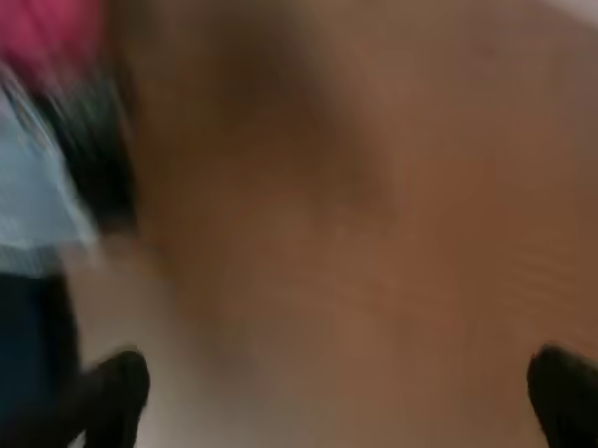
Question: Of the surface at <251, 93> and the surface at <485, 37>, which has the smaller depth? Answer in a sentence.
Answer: I'd say the surface at <251, 93>.

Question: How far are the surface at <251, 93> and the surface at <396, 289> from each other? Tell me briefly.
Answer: Close to 16.0 cm.

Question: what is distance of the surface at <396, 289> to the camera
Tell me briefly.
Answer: Roughly 27.3 cm from the viewpoint.

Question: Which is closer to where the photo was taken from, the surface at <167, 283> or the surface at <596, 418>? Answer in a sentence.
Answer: The surface at <596, 418> is in front.

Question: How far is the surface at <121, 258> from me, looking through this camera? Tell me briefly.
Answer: About 23.0 cm from the camera.

